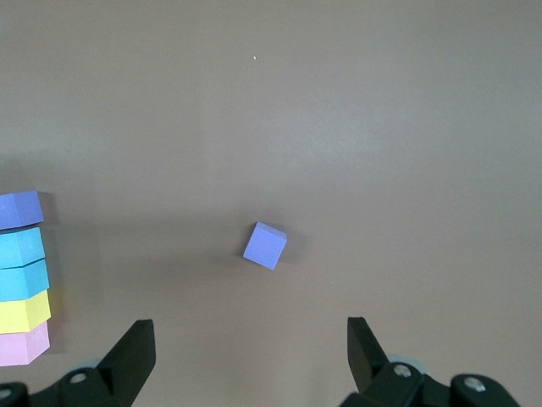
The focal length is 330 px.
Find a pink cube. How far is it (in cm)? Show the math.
Position in the image: (19, 348)
Endpoints: (20, 333), (29, 363)
Apparent size = √((29 - 20)² + (363 - 333)²) = 31 px
Real size ≈ 6.0 cm
Depth = focal length × real size / apparent size = 330 × 6.0 / 31 = 63.9 cm
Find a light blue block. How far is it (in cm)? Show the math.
Position in the image: (21, 283)
Endpoints: (19, 267), (26, 298)
Apparent size = √((26 - 19)² + (298 - 267)²) = 32 px
Real size ≈ 5.9 cm
Depth = focal length × real size / apparent size = 330 × 5.9 / 32 = 60.8 cm
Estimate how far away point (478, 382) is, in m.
0.09
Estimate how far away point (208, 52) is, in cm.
59.7
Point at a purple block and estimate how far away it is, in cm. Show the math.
Position in the image: (266, 245)
Endpoints: (258, 263), (273, 228)
Apparent size = √((273 - 258)² + (263 - 228)²) = 38 px
Real size ≈ 6.8 cm
Depth = focal length × real size / apparent size = 330 × 6.8 / 38 = 59.1 cm
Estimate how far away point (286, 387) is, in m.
0.68
